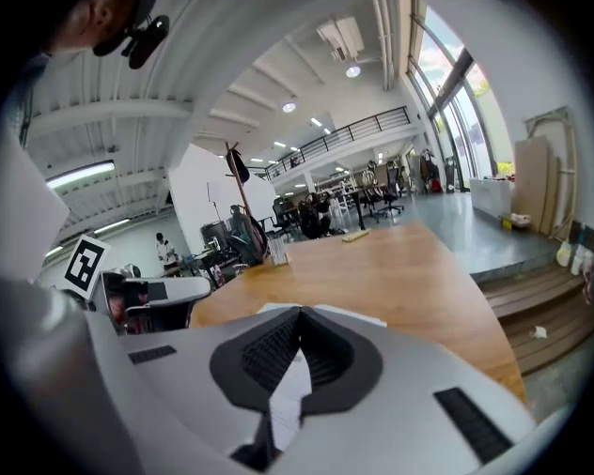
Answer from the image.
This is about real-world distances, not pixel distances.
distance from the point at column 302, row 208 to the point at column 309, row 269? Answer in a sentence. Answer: The direct distance between the point at column 302, row 208 and the point at column 309, row 269 works out to 1.900 m.
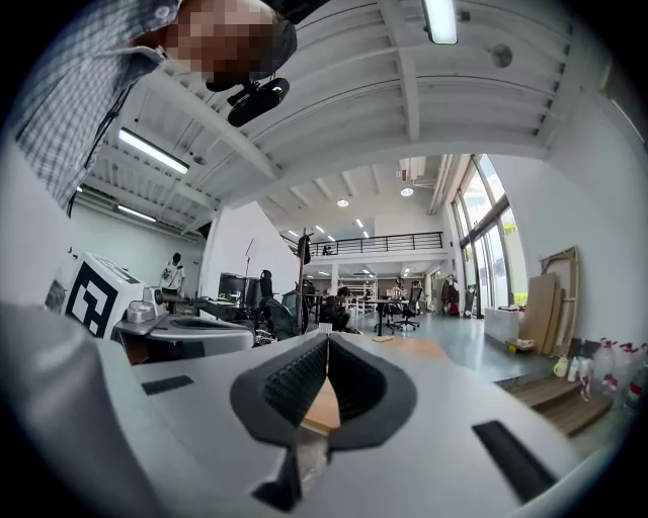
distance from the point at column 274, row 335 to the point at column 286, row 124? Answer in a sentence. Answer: The direct distance between the point at column 274, row 335 and the point at column 286, row 124 works out to 2.360 m.
